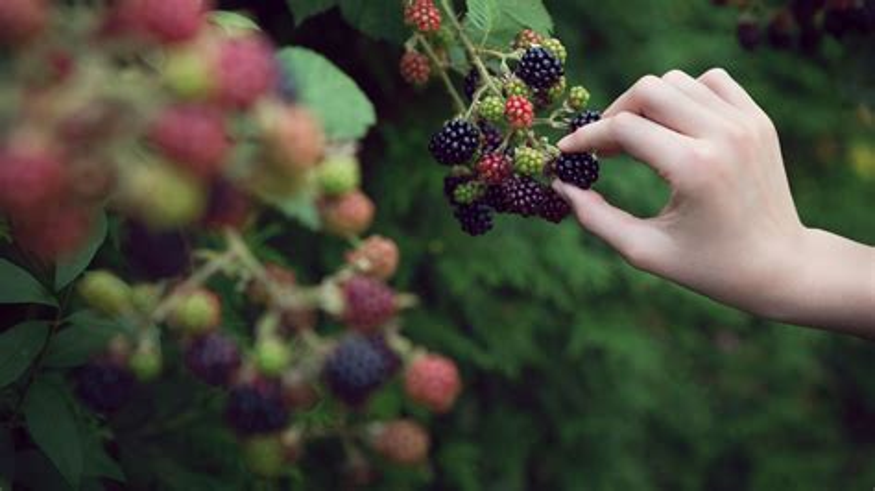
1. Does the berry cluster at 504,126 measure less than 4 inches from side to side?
Yes
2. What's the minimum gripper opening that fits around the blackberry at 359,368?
Roughly 0.7 inches
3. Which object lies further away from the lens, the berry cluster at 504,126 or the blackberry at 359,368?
The berry cluster
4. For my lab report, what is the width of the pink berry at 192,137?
Roughly 0.7 inches
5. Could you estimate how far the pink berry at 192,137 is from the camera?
Roughly 16.1 inches
